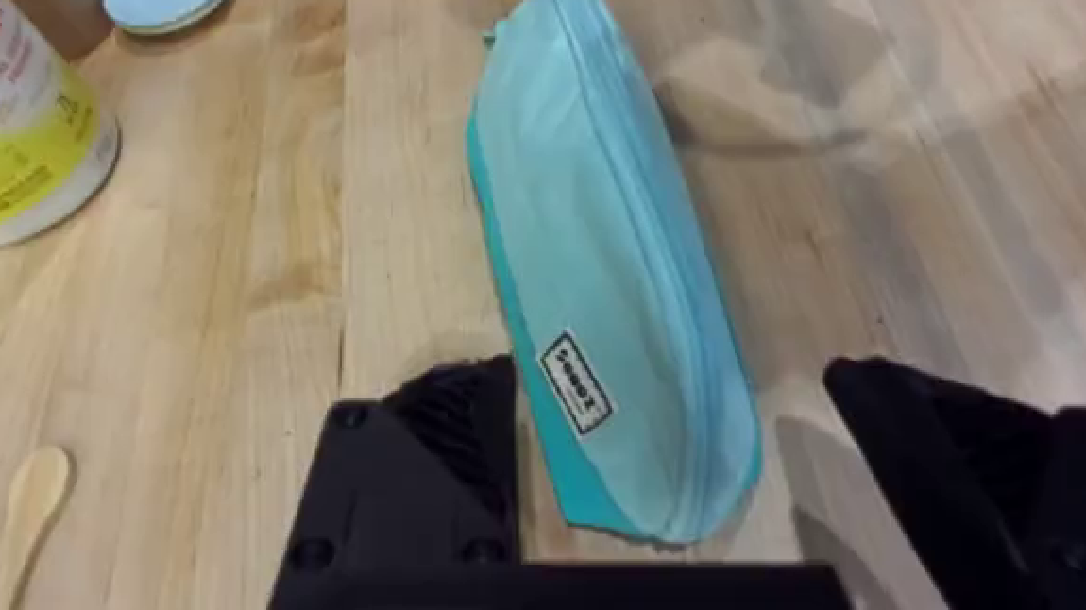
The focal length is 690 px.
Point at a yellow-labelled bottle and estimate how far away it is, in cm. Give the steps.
Pixel: (17, 129)
Endpoints: (18, 12), (18, 240)
Size in pixels = 240 − 12 = 228 px
True size ≈ 10.9 cm
Distance = focal length × true size / size in pixels = 690 × 10.9 / 228 = 33.0 cm
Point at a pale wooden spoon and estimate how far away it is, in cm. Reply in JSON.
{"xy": [46, 473], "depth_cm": 29.2}
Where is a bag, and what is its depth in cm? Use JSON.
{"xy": [609, 293], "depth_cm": 20.3}
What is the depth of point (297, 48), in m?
0.400
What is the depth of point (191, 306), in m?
0.325
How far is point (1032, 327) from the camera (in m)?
0.268
